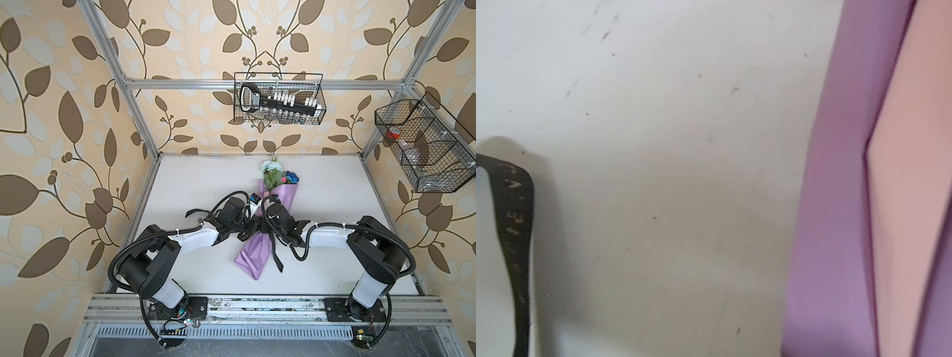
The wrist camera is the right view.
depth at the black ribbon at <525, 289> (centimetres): 25
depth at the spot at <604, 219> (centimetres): 24
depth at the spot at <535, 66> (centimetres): 34
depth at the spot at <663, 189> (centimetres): 22
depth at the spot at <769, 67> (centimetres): 20
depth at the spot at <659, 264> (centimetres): 20
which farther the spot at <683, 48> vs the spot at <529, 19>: spot at <529, 19>
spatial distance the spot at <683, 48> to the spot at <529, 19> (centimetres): 18
